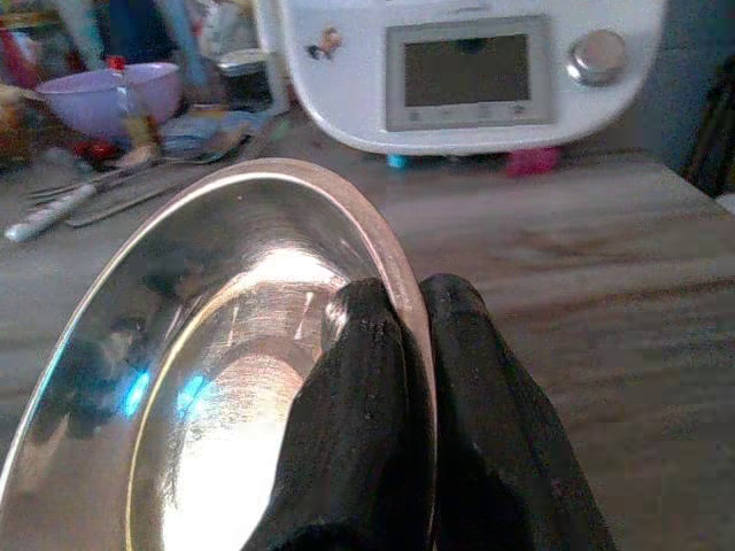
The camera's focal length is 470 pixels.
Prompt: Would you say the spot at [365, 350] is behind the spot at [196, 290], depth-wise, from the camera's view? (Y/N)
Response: N

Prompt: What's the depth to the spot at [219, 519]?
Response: Roughly 13.3 centimetres

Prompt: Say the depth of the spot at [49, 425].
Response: Roughly 15.8 centimetres

